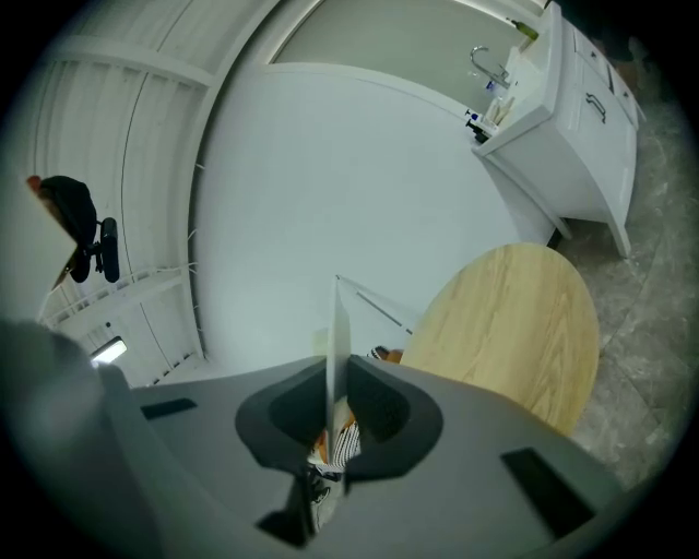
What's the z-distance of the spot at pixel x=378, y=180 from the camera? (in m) 0.775 m
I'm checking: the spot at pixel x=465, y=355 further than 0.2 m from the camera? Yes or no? yes
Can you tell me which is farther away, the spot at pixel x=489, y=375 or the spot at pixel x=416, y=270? the spot at pixel x=416, y=270
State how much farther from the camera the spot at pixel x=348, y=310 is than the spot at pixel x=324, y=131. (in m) 0.352 m
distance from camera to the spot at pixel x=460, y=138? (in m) 0.581 m
